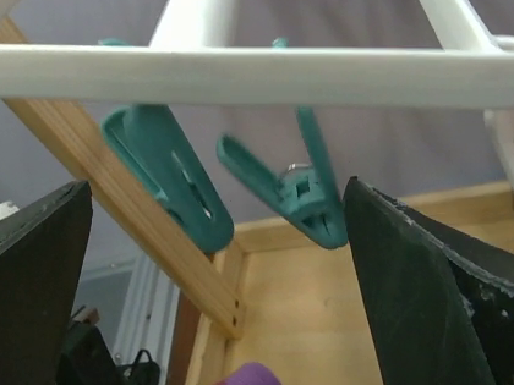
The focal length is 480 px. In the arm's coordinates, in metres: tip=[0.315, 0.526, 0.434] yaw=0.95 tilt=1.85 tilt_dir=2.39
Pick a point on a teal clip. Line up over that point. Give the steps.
Teal clip: at (304, 196)
Where the gripper would land: (215, 188)
Offset right in the image ≈ 0.024 m
Offset up in the image ≈ 0.005 m
Image right, in the arm's axes = (cos(yaw), sin(yaw)) = (cos(0.95), sin(0.95)) = (0.582, 0.813)
Image up, in the arm's axes = (-sin(yaw), cos(yaw)) = (-0.813, 0.582)
Move = offset right × image right + offset up × image up = 0.024 × (0.582, 0.813) + 0.005 × (-0.813, 0.582) = (0.010, 0.022) m
New position = tip + move = (0.315, 0.526) + (0.010, 0.022) = (0.325, 0.548) m
Distance to move = √(0.010² + 0.022²) = 0.024 m
Lined up before the move (within 0.02 m)? 0.024 ≥ 0.02, so no
